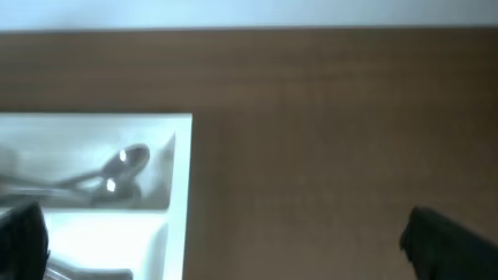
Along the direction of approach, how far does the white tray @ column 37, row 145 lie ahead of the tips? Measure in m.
0.316

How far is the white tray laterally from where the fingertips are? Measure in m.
0.234 to the left

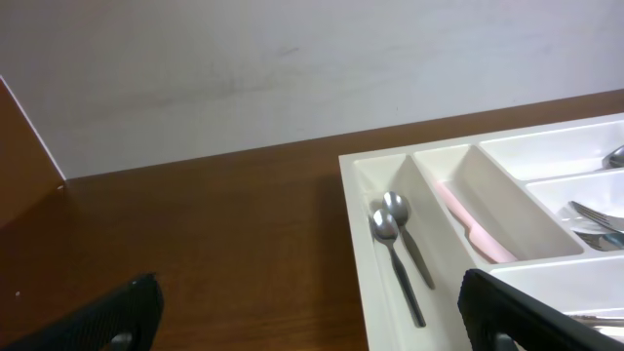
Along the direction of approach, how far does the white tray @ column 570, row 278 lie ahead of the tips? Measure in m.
0.106

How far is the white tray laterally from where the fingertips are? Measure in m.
0.193 to the right

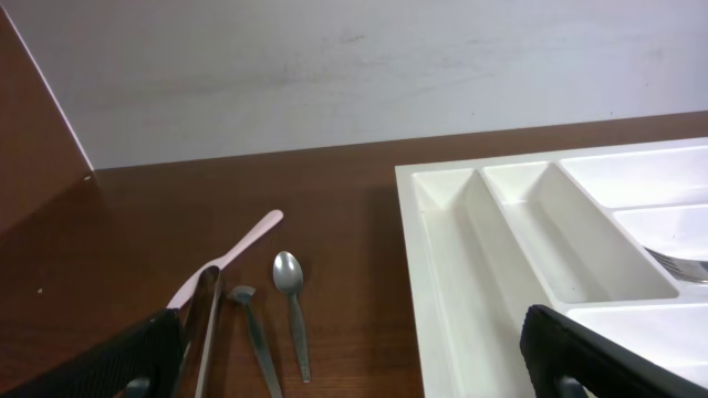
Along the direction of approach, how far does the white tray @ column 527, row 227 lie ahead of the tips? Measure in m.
0.258

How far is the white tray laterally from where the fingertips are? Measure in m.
0.182 to the right

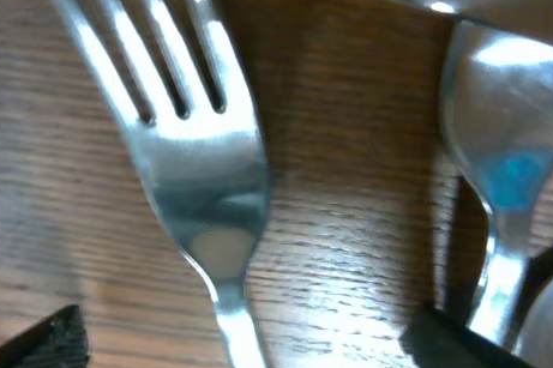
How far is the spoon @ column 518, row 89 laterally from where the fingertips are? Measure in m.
0.049 to the right

